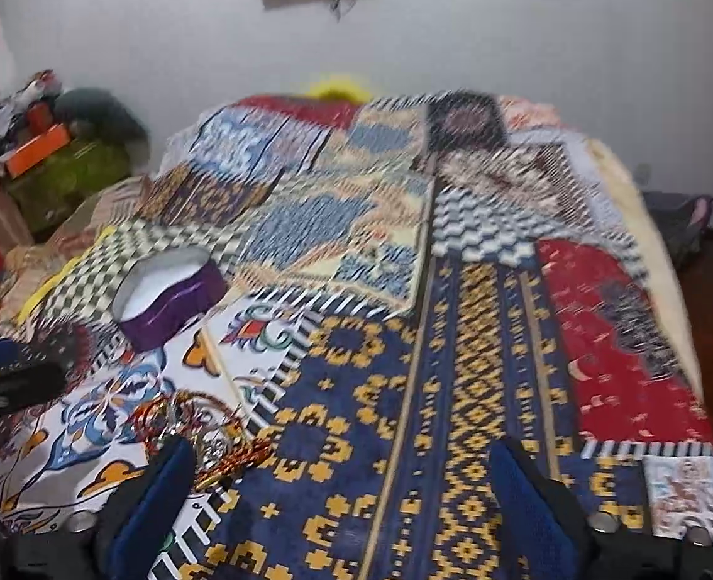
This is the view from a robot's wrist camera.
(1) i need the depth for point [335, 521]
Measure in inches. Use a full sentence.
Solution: In this image, the depth of point [335, 521] is roughly 5.1 inches.
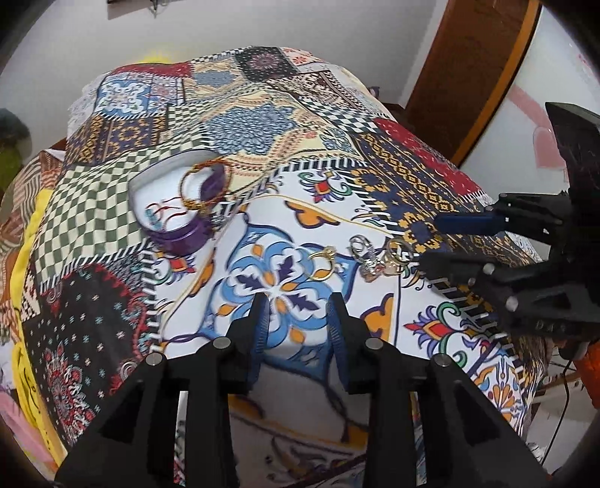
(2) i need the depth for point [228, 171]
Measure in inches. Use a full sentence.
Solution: In this image, the depth of point [228, 171] is roughly 9.1 inches.
